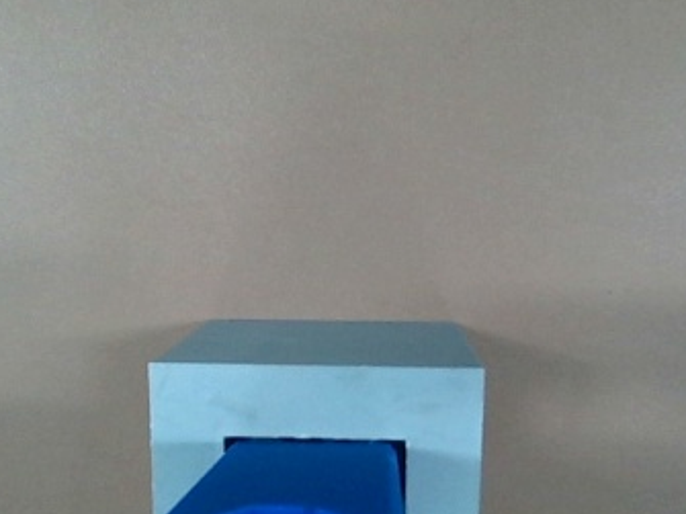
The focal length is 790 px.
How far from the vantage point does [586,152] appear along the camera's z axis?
10.90 inches

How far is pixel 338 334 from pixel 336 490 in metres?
0.102

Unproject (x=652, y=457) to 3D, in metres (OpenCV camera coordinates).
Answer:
(0.114, 0.074, 0.284)

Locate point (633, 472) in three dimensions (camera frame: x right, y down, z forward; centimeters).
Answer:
(10.7, 7.9, 28.5)

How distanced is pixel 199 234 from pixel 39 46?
85 mm

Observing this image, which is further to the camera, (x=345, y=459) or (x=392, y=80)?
(x=392, y=80)

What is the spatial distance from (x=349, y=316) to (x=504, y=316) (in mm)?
56

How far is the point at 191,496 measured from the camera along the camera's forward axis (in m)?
0.149

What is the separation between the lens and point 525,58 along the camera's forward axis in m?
0.275

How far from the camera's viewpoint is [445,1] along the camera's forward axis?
274mm

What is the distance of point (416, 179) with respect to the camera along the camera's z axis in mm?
279

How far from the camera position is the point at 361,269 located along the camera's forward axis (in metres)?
0.282

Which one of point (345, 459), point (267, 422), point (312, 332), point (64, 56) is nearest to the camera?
point (345, 459)

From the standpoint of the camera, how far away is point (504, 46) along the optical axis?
27.5 cm

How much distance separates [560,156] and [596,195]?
1.9 centimetres

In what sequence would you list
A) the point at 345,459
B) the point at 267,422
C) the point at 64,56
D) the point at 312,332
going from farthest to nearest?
the point at 64,56 > the point at 312,332 > the point at 267,422 > the point at 345,459

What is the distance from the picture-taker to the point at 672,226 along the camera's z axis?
278mm

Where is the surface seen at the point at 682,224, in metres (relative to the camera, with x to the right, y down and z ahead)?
(0.119, -0.011, 0.278)

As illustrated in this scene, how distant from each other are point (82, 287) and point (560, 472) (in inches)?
7.37

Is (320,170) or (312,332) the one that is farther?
(320,170)

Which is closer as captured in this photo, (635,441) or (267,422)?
(267,422)

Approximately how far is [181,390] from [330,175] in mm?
104

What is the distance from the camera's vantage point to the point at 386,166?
27.9cm
